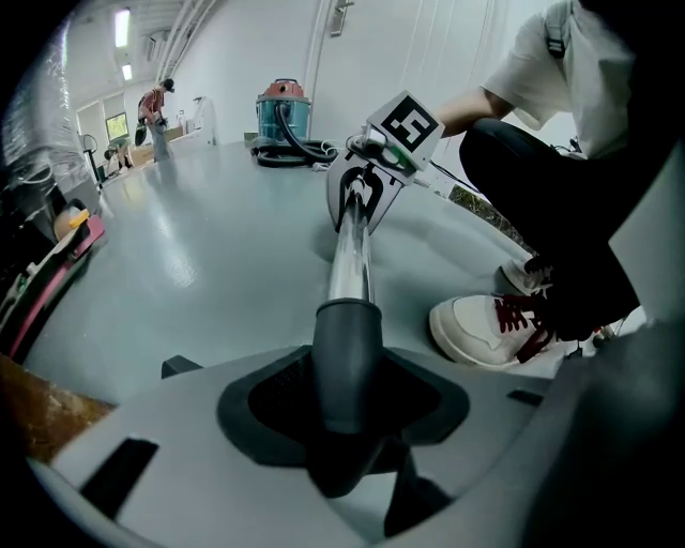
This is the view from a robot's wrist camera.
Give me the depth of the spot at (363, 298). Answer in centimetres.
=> Roughly 10.2 centimetres.
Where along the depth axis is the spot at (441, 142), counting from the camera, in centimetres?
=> Roughly 62.2 centimetres.
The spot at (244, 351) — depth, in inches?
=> Roughly 6.0 inches.
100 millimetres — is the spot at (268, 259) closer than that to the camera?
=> No.
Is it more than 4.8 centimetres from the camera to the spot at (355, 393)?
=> Yes.
